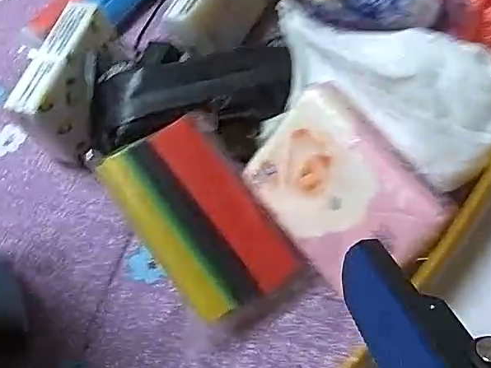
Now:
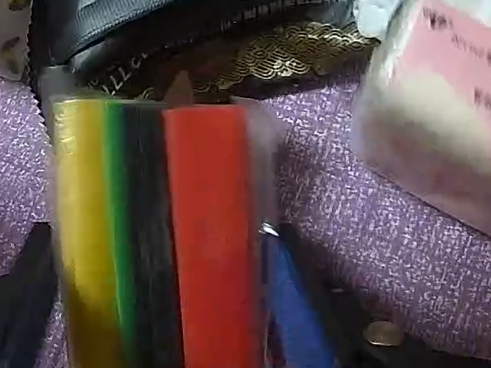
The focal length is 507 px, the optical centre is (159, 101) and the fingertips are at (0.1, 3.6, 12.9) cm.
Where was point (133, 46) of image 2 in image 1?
[148, 126]
